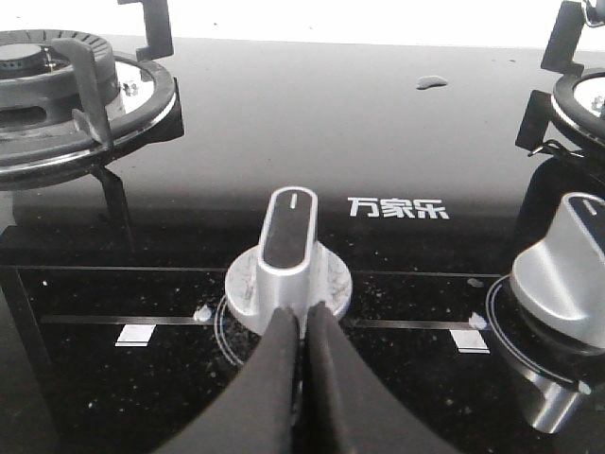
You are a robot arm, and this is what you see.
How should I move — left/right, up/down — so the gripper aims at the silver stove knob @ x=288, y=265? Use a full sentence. Pointing the fingers straight at the silver stove knob @ x=288, y=265 calls for a shift of 0.3 cm to the left and 1.1 cm up.
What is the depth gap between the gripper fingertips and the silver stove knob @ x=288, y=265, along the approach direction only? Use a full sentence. Along the gripper's pointing direction, the silver stove knob @ x=288, y=265 lies ahead of the fingertips by 1.9 cm.
